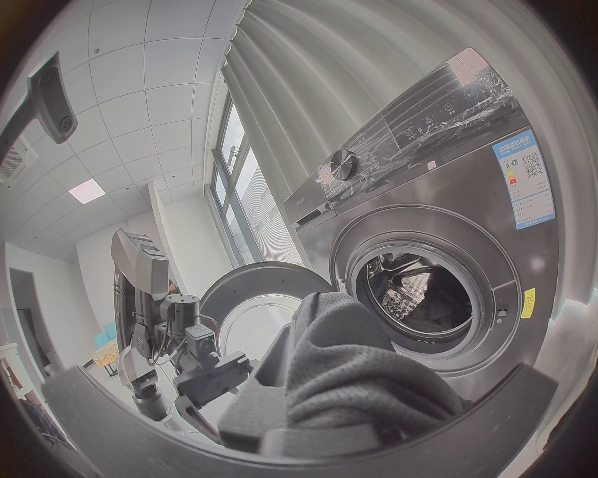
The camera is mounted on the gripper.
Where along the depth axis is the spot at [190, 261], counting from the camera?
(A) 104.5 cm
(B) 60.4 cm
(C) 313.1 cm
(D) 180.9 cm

C

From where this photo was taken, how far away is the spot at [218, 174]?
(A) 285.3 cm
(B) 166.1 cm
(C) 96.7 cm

A

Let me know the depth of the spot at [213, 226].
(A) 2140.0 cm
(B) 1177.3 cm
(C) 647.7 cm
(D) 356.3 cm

D

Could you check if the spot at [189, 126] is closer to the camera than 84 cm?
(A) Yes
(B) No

B

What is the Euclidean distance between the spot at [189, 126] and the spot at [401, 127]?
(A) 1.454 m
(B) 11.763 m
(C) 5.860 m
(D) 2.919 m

D

